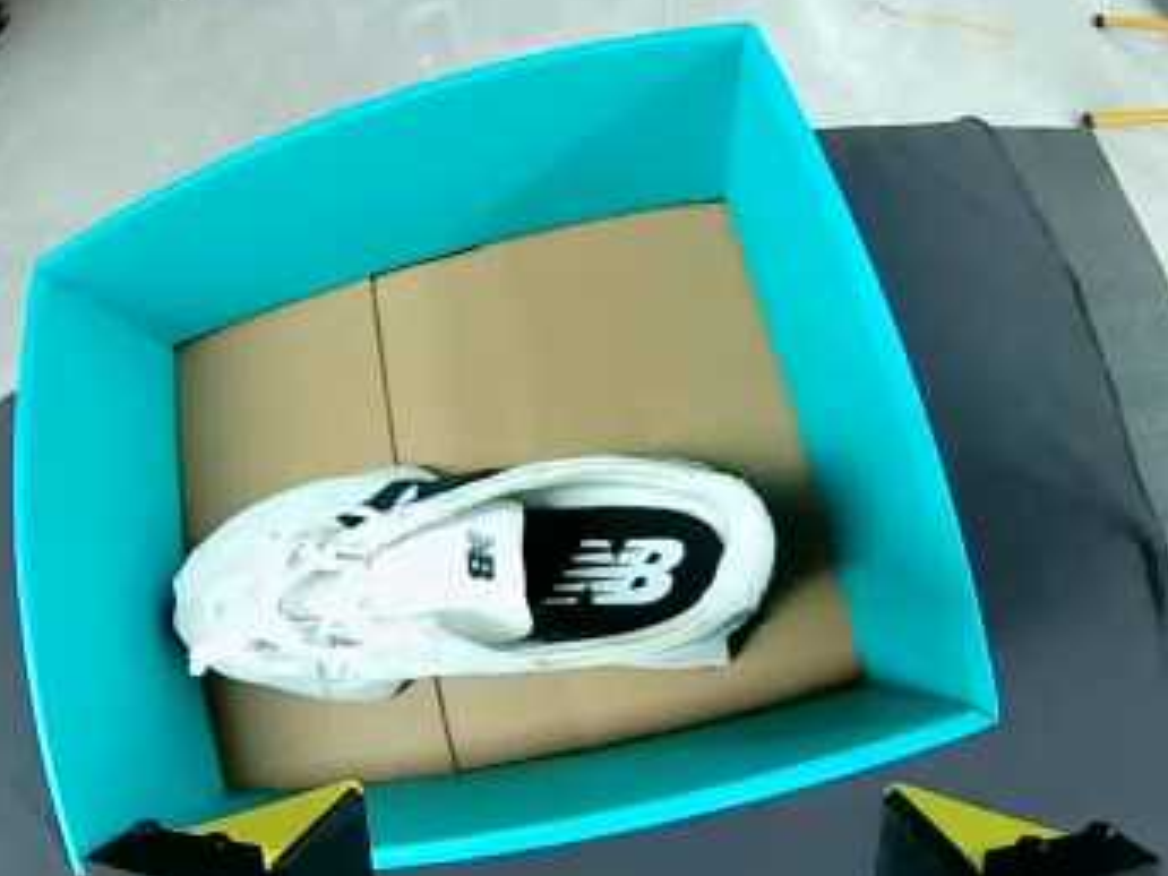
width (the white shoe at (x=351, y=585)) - 7.5 centimetres
